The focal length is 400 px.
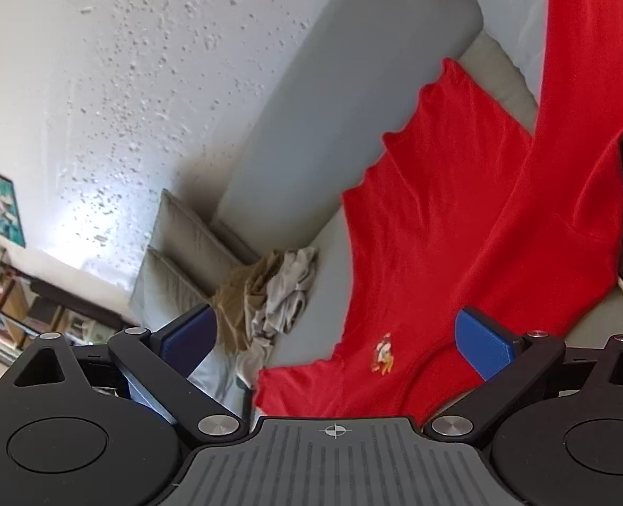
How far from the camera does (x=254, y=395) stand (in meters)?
0.878

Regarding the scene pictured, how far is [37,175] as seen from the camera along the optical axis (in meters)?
1.222

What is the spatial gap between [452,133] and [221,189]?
812 millimetres

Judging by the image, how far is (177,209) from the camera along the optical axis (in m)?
1.123

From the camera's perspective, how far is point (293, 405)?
616 millimetres

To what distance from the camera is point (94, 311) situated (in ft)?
6.503

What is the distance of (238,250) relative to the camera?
3.787 ft

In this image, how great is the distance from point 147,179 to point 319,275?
0.717m

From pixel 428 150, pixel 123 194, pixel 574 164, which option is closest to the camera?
pixel 574 164

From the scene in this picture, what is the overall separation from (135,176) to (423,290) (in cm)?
105.0

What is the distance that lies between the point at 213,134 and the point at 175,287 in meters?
0.454

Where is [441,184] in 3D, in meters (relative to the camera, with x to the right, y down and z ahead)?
(0.172, -0.090, 0.500)

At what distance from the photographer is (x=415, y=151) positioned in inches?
23.37

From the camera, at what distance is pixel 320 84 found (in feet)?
2.421

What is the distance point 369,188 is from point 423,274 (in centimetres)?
29.9

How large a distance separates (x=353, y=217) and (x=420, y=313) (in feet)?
1.073

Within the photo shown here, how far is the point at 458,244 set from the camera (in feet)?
1.340

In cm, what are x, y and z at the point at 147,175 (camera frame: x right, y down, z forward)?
(-52.1, -23.5, 116.6)

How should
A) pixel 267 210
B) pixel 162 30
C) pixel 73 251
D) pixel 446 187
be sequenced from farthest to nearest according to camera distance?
pixel 73 251, pixel 267 210, pixel 162 30, pixel 446 187

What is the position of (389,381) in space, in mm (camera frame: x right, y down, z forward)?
(81, 138, 403)

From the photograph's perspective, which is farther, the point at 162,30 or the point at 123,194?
the point at 123,194

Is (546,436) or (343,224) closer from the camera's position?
(546,436)

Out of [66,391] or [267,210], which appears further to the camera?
[267,210]
